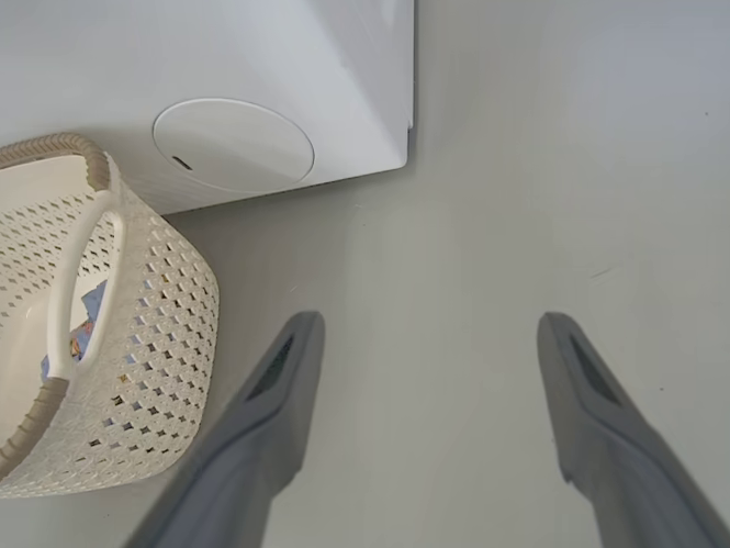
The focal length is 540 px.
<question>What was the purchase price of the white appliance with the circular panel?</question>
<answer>The photo cannot show that</answer>
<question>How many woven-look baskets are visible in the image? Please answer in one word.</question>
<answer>One</answer>
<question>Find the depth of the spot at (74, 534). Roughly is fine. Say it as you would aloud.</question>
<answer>Four hundred eleven millimetres</answer>
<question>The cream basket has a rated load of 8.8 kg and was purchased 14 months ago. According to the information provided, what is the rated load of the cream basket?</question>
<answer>The rated load of the cream basket is 8.8 kg.</answer>
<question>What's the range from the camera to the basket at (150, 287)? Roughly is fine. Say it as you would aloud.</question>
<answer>Three hundred forty millimetres</answer>
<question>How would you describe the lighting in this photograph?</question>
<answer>Soft and fairly even</answer>
